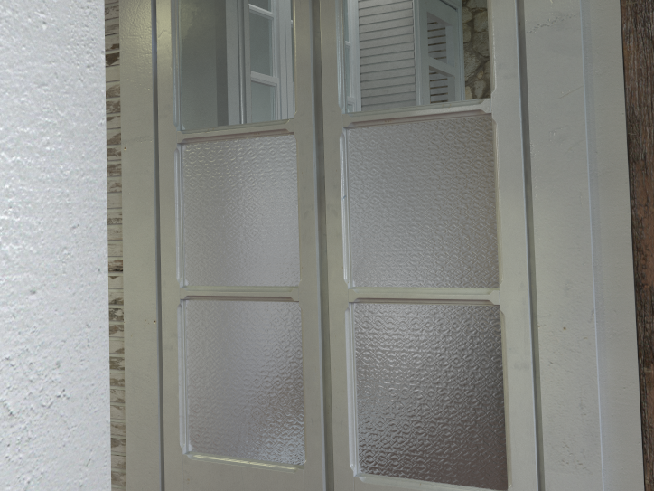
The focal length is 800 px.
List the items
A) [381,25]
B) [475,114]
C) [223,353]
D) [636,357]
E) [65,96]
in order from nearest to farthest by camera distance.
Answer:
1. [65,96]
2. [636,357]
3. [475,114]
4. [381,25]
5. [223,353]

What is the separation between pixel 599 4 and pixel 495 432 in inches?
36.6

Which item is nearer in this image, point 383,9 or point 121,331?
point 383,9

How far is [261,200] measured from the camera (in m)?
2.03

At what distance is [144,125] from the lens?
2199 mm

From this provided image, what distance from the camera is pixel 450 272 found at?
177 cm

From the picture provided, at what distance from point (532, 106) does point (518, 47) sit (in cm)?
13

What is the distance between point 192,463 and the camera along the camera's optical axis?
2146 mm

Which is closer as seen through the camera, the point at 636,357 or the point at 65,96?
the point at 65,96

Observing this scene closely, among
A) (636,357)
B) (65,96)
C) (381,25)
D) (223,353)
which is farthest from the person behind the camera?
(223,353)

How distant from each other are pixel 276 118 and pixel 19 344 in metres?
1.70

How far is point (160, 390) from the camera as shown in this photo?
221 cm

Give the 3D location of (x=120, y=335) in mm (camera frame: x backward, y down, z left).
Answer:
(-2273, 246, 567)

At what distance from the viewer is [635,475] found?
1.59 m

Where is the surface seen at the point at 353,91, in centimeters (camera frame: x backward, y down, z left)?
(-188, -36, -6)

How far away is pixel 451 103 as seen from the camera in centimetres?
175

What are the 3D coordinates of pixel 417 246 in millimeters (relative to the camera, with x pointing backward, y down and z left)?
(-1810, 2, -206)

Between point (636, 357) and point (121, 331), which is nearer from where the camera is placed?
point (636, 357)

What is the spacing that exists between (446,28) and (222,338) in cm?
96

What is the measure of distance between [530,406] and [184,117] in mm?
1150

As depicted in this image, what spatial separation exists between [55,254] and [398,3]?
159 centimetres

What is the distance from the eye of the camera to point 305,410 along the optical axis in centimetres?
196

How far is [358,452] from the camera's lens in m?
1.91
